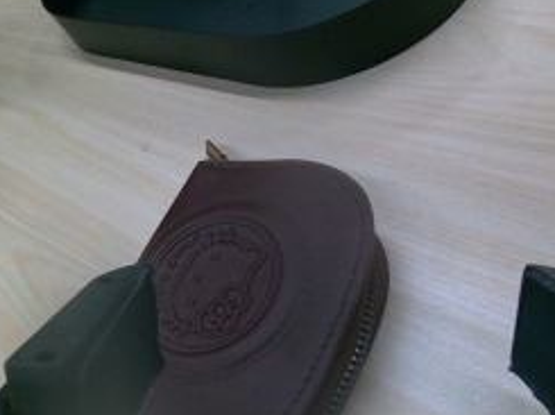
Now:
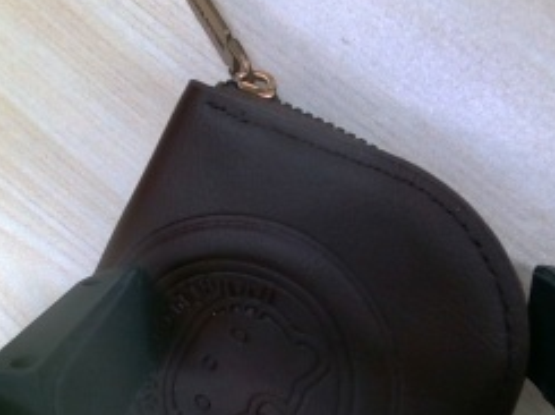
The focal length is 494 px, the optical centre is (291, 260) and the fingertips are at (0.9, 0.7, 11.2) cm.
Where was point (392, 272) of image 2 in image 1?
[299, 201]
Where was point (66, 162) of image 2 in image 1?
[130, 244]
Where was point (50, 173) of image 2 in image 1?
[121, 252]
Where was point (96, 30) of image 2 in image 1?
[162, 182]
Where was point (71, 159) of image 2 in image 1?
[133, 242]
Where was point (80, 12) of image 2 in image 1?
[153, 176]
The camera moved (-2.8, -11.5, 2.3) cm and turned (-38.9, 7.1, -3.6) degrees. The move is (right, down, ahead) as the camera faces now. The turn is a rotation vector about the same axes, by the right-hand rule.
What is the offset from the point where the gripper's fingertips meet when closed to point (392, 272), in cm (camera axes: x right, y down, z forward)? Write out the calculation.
In image 1: (299, 201)
Lens distortion: small
With the camera's turn undone = (299, 201) rotated by (38.9, -7.1, 3.6) degrees = (244, -250)
Disparity in y = -250 − 272 = -522 px
Pixels from centre = -250 − 260 = -510 px
Depth = (focal length × move down − pixels from centre × move ahead) ÷ disparity = (494 × (-11.5) − (-510) × 2.3) ÷ (-522) = (-5681 − (-1173)) ÷ (-522) = -4508 ÷ (-522) = 8.6 cm
Right of the camera = (x − centre x) × depth ÷ focal length = (392 − 291) × 8.6 ÷ 494 = 1.8 cm
Down from the camera = (y − centre y) × depth ÷ focal length = (272 − 260) × 8.6 ÷ 494 = 0.2 cm
From the fingertips = (right, down, depth) − fingertips = (1.8, 0.2, 8.6) − (0.9, 0.7, 11.2) = (0.9, -0.5, -2.6) cm
Would the fingertips close on that exact spot? maybe
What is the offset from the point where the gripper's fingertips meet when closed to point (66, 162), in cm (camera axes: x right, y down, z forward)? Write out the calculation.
In image 1: (130, 244)
Lens distortion: small
With the camera's turn undone = (130, 244) rotated by (38.9, -7.1, 3.6) degrees = (2, -201)
Disparity in y = -201 − 162 = -363 px
Pixels from centre = -201 − 260 = -461 px
Depth = (focal length × move down − pixels from centre × move ahead) ÷ disparity = (494 × (-11.5) − (-461) × 2.3) ÷ (-363) = (-5681 − (-1060.3)) ÷ (-363) = -4620.7 ÷ (-363) = 12.7 cm
Right of the camera = (x − centre x) × depth ÷ focal length = (66 − 291) × 12.7 ÷ 494 = -5.8 cm
Down from the camera = (y − centre y) × depth ÷ focal length = (162 − 260) × 12.7 ÷ 494 = -2.5 cm
From the fingertips = (right, down, depth) − fingertips = (-5.8, -2.5, 12.7) − (0.9, 0.7, 11.2) = (-6.7, -3.2, 1.5) cm
Would the fingertips close on that exact spot? no
